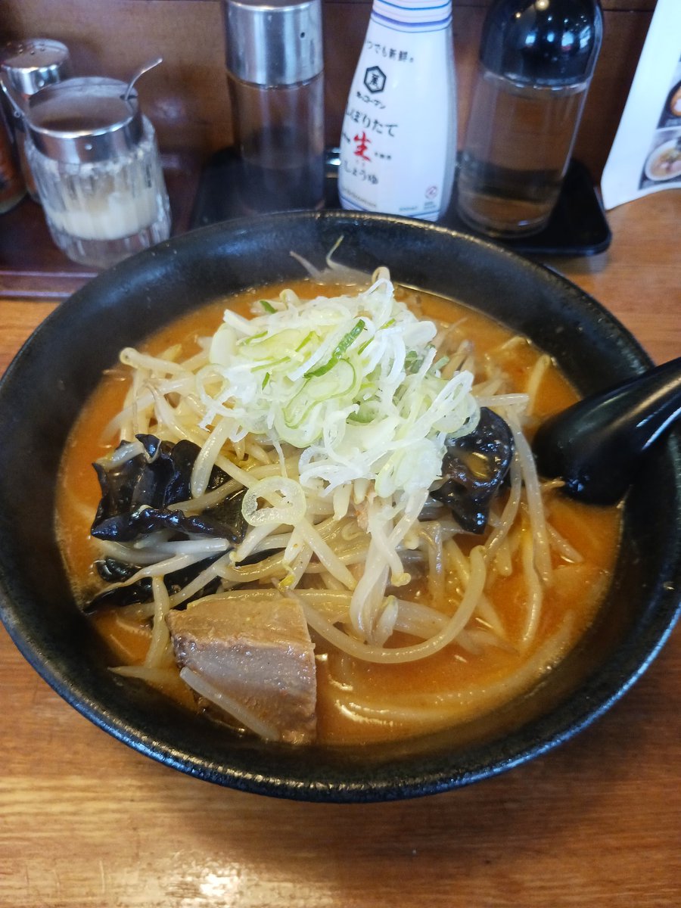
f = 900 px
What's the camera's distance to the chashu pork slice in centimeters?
29.3

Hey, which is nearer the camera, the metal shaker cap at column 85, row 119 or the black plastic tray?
metal shaker cap

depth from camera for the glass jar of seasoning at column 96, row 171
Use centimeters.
40.9

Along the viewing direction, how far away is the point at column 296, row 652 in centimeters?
29.1

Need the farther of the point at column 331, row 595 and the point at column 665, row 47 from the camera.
point at column 665, row 47

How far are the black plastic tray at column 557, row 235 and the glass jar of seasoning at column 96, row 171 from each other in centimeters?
22.9

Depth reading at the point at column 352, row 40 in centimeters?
45.2

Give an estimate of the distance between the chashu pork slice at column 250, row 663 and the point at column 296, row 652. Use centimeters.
1.5

